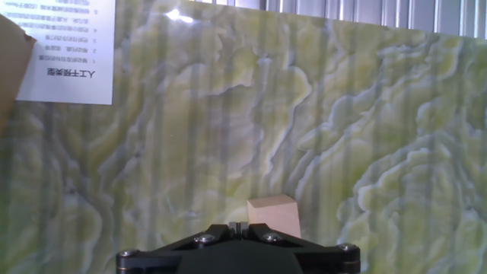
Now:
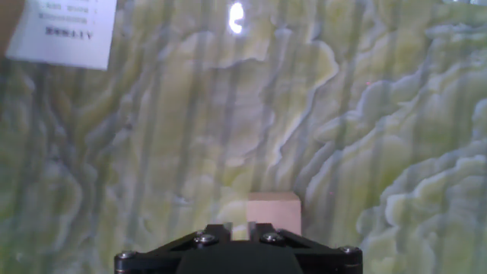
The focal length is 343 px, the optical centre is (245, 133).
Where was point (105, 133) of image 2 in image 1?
[116, 162]
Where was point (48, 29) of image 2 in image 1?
[49, 70]
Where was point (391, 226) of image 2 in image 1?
[363, 211]
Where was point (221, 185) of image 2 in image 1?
[225, 196]
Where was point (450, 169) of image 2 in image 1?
[403, 161]
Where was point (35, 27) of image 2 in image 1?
[37, 68]
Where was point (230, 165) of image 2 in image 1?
[230, 178]
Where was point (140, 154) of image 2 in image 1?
[150, 178]
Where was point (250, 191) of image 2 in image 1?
[250, 198]
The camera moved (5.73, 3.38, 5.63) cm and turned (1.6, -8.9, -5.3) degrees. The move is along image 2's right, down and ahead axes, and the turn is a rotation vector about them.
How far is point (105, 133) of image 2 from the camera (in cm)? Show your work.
Same point in image 1: (116, 162)
Lens distortion: small
With the camera's turn undone = (116, 162) rotated by (-1.6, 8.9, 5.3) degrees = (171, 161)
Disparity in x = 171 − 105 = 66 px
Pixels from centre = 171 − 245 = -74 px
Depth = (focal length × move right − pixels from centre × move ahead) / disparity = (343 × 5.73 − (-74) × 5.63) / 66 = (1965.39 − (-416.62)) / 66 = 2382.01 / 66 = 36.1 cm
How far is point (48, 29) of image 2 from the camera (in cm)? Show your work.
Same point in image 1: (49, 70)
Lens distortion: small
With the camera's turn undone = (49, 70) rotated by (-1.6, 8.9, 5.3) degrees = (121, 70)
Disparity in x = 121 − 48 = 73 px
Pixels from centre = 121 − 245 = -124 px
Depth = (focal length × move right − pixels from centre × move ahead) / disparity = (343 × 5.73 − (-124) × 5.63) / 73 = (1965.39 − (-698.12)) / 73 = 2663.51 / 73 = 36.5 cm
